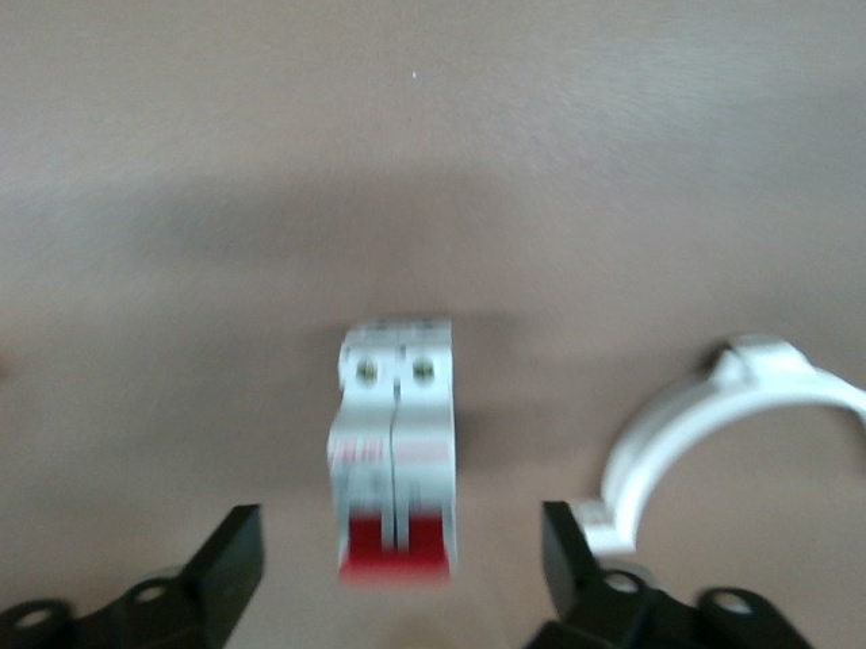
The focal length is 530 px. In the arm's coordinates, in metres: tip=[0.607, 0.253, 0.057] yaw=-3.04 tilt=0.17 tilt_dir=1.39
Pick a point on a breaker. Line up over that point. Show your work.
Breaker: at (394, 448)
Where the gripper would land: (401, 517)
Error right in the picture ≈ 0.000 m
Error up in the picture ≈ 0.029 m
Picture right, in the arm's axes = (cos(yaw), sin(yaw)) = (cos(-3.04), sin(-3.04)) = (-0.995, -0.101)
Picture up, in the arm's axes = (-sin(yaw), cos(yaw)) = (0.101, -0.995)
Move = error right · picture right + error up · picture up = 0.000 · (-0.995, -0.101) + 0.029 · (0.101, -0.995) = (0.003, -0.029) m
Target = tip + move = (0.607, 0.253) + (0.003, -0.029) = (0.610, 0.224) m
Distance to move = √(0.003² + (-0.029)²) = 0.029 m
Lined up before moving (within 0.02 m)? 0.029 ≥ 0.02, so no
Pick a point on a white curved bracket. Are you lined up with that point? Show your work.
White curved bracket: at (704, 419)
Where the gripper would land: (401, 517)
Error right in the picture ≈ 0.109 m
Error up in the picture ≈ 0.015 m
Picture right, in the arm's axes = (cos(yaw), sin(yaw)) = (cos(-3.04), sin(-3.04)) = (-0.995, -0.101)
Picture up, in the arm's axes = (-sin(yaw), cos(yaw)) = (0.101, -0.995)
Move = error right · picture right + error up · picture up = 0.109 · (-0.995, -0.101) + 0.015 · (0.101, -0.995) = (-0.107, -0.026) m
Target = tip + move = (0.607, 0.253) + (-0.107, -0.026) = (0.500, 0.227) m
Distance to move = √((-0.107)² + (-0.026)²) = 0.110 m
Lined up (within 0.02 m)? 0.110 ≥ 0.02, so no
